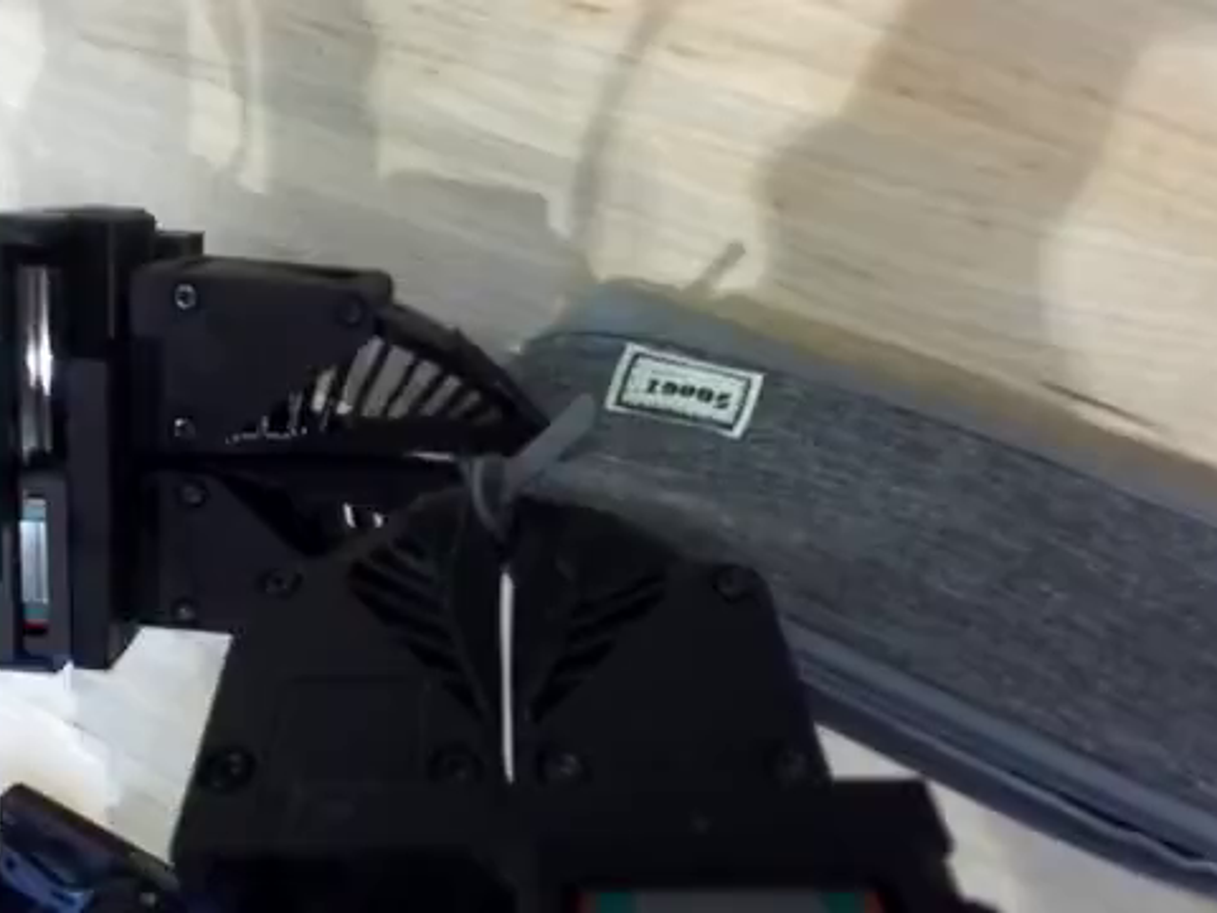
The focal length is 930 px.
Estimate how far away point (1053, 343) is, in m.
0.246
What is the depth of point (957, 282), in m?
0.250
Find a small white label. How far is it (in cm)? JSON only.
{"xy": [673, 389], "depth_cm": 24.0}
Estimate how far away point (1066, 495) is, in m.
0.220
